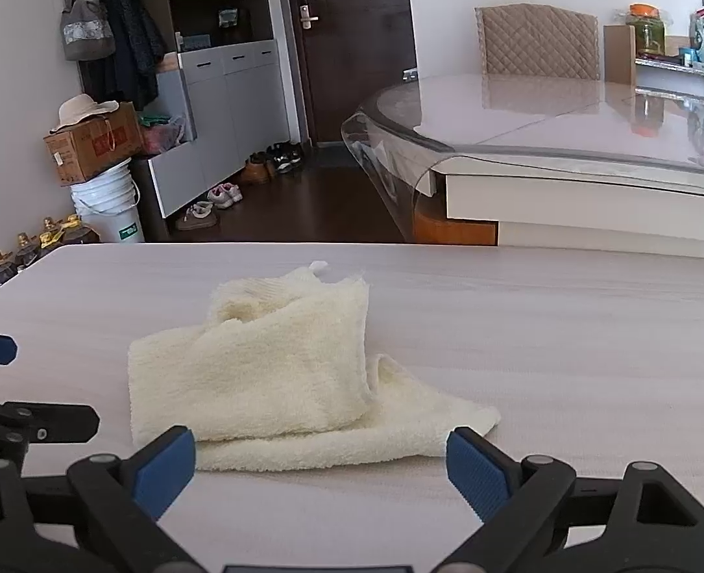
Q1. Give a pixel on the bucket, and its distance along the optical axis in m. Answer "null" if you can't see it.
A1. (110, 204), 1.94m

